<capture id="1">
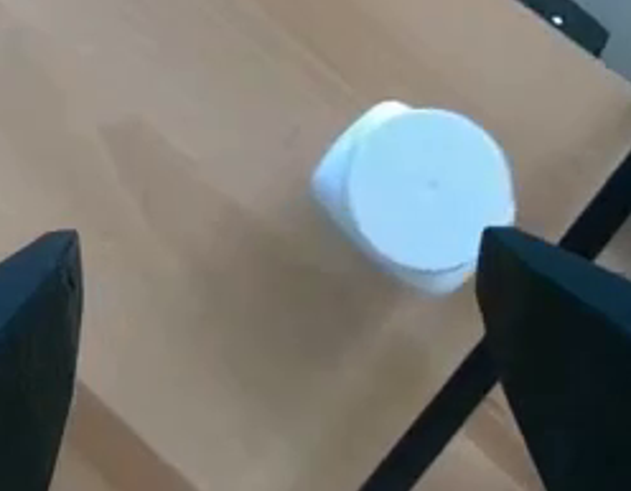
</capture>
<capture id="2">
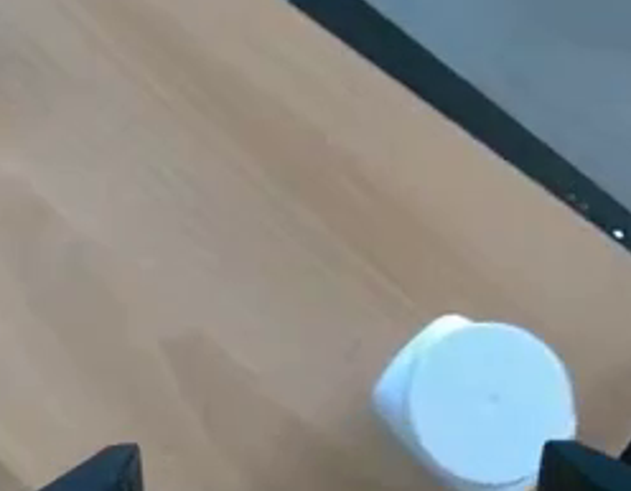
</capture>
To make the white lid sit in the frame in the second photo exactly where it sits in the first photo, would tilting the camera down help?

yes

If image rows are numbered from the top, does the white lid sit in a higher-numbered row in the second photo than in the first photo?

yes

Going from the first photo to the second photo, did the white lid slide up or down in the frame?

down

